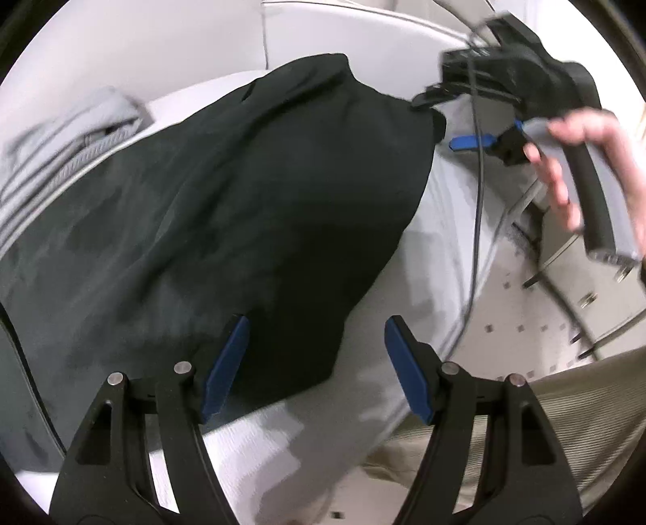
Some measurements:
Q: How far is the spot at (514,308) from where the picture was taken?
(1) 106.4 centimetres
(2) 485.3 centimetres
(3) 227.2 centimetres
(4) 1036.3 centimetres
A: 1
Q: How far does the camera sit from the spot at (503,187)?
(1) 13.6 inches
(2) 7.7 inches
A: 1
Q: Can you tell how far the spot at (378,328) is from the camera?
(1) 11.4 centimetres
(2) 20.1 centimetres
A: 2
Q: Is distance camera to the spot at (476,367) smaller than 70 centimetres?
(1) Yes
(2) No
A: 2
